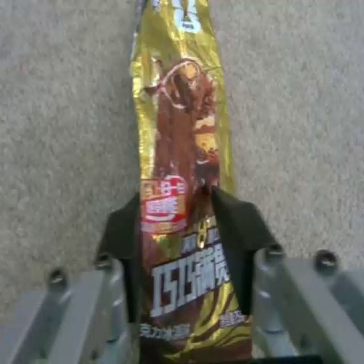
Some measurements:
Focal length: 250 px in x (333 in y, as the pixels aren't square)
Prompt: Which sits closer to the camera, the spot at pixel 175,152 or the spot at pixel 360,255, in this frame?
a: the spot at pixel 175,152
b: the spot at pixel 360,255
Response: a

Prompt: Tell me the distance from the viewpoint to the spot at pixel 343,116.
a: 63 inches
b: 32 inches
c: 16 inches
d: 8 inches
Response: d

Prompt: Estimate the camera's range to the spot at pixel 195,26.
a: 6 inches
b: 3 inches
Response: a

Prompt: Please compute the straight-line distance between the spot at pixel 73,250 and the brown-gold candy wrapper at pixel 181,151.
a: 1 inch
b: 3 inches
c: 5 inches
d: 2 inches
Response: b

Prompt: Compute the norm of the vector from the spot at pixel 360,255 to the spot at pixel 343,116.
a: 5 inches
b: 3 inches
Response: b

Prompt: Nearer to camera: the spot at pixel 73,250, or the spot at pixel 255,27?
a: the spot at pixel 255,27
b: the spot at pixel 73,250
Response: b

